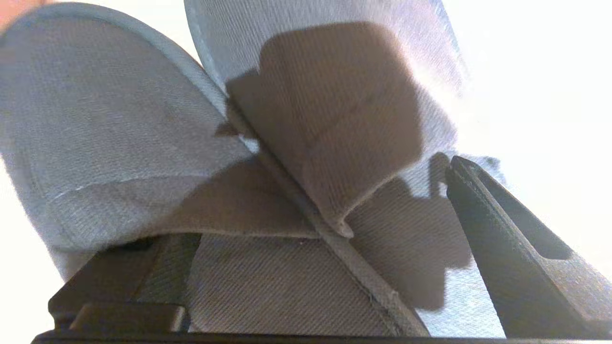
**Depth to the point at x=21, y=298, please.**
about 17.2 centimetres

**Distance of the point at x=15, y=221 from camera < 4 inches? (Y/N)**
N

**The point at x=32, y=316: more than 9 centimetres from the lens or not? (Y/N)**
Y

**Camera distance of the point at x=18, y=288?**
about 17.2 centimetres

